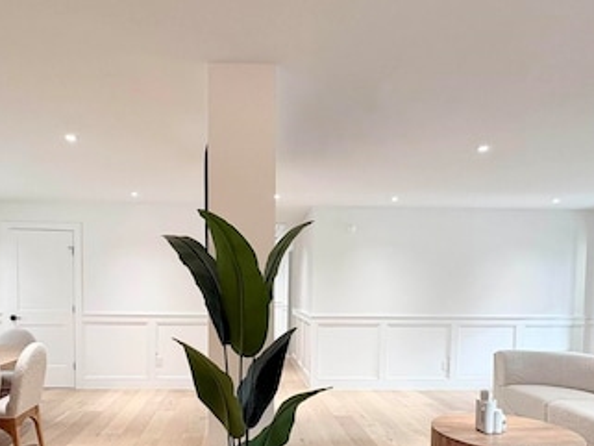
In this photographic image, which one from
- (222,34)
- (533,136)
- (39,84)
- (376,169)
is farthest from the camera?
(376,169)

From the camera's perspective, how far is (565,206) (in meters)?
6.30

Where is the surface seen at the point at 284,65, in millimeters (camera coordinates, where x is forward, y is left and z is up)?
(2370, 76, 692)

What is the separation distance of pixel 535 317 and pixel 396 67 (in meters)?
5.11

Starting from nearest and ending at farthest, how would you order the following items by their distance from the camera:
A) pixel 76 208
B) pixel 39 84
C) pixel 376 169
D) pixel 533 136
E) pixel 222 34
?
1. pixel 222 34
2. pixel 39 84
3. pixel 533 136
4. pixel 376 169
5. pixel 76 208

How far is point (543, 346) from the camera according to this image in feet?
20.6

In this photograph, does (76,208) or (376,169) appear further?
(76,208)

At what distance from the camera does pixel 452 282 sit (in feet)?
20.6

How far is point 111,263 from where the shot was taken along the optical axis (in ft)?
18.9

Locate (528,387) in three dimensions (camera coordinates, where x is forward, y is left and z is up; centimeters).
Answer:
(425, -207, -152)

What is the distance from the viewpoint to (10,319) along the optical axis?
5.48 meters

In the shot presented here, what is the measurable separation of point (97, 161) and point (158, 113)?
4.40 ft

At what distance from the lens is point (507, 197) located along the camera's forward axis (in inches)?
223

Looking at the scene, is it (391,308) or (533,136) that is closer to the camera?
(533,136)

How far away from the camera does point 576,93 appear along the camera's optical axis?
2.77 m

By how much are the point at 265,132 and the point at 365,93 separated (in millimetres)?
694

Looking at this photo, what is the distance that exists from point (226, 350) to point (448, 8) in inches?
61.8

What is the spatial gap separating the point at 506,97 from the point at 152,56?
6.03 feet

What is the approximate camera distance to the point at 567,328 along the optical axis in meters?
6.38

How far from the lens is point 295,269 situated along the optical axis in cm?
781

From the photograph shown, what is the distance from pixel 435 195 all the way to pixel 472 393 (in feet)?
8.27

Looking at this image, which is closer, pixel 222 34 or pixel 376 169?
pixel 222 34

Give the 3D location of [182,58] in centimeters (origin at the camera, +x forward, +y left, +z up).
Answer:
(226, 53, 71)
